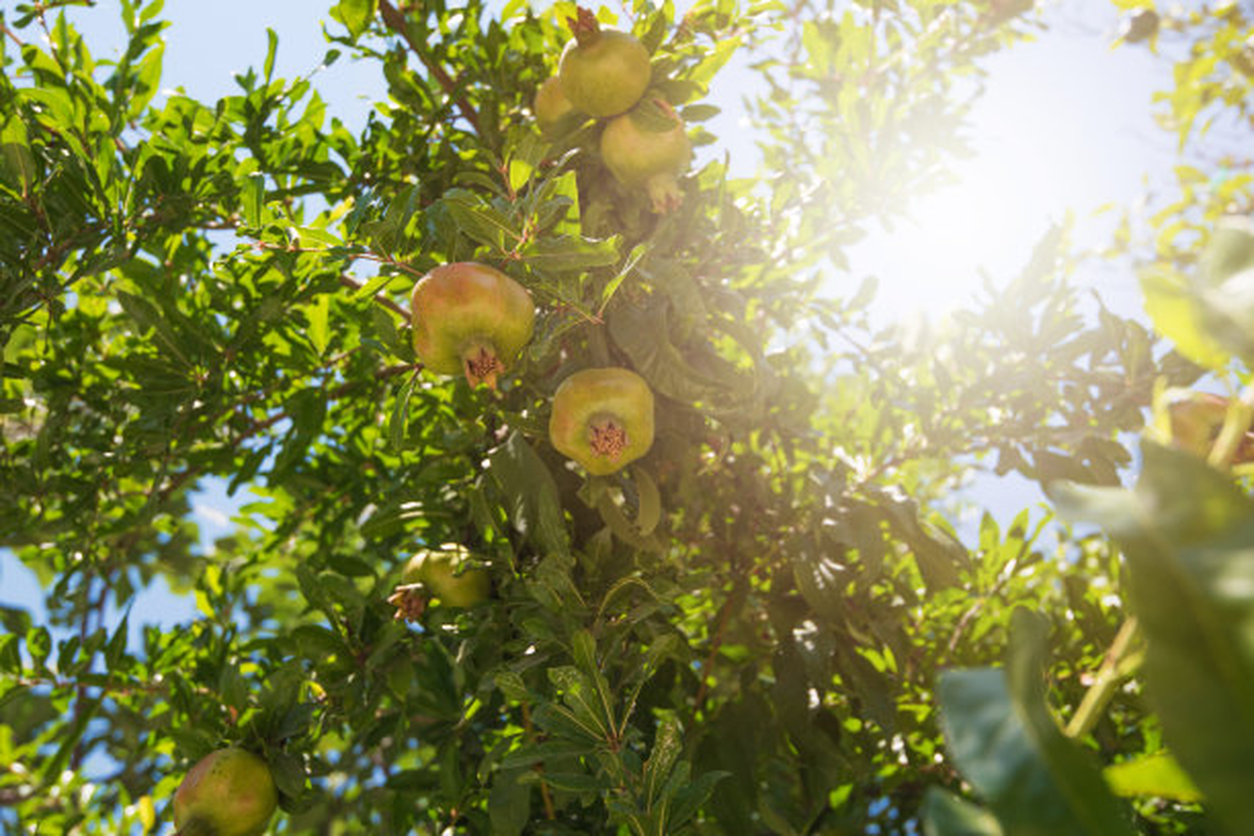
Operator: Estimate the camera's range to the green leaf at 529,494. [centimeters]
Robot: 59.7 centimeters
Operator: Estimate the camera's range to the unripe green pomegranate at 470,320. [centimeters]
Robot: 54.1 centimeters
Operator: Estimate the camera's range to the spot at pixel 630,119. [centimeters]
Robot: 70.1 centimeters
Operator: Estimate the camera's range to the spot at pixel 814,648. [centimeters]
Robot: 67.6 centimeters
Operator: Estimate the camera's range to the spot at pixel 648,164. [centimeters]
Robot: 70.0 centimeters
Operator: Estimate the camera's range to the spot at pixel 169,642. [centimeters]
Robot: 87.2 centimeters
